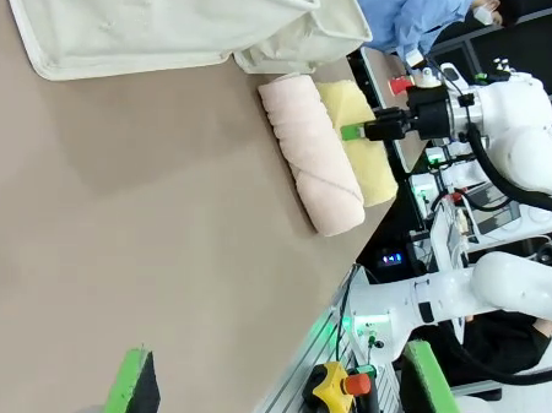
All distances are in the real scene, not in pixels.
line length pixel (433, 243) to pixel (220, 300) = 1856 mm
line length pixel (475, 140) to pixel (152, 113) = 502 mm
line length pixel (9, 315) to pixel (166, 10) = 215 mm
